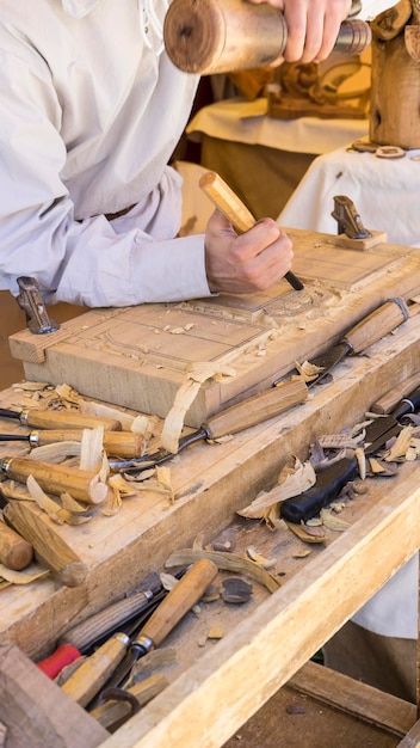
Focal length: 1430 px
Any idea how wide the carving tool near (228,423) is?
=> 3 centimeters
Length of the wood shaving near (227,564)?
=> 12 centimeters
If I drew a straight line from the wood shaving near (227,564) to the carving tool near (228,423), how long would it be?
=> 19 centimeters
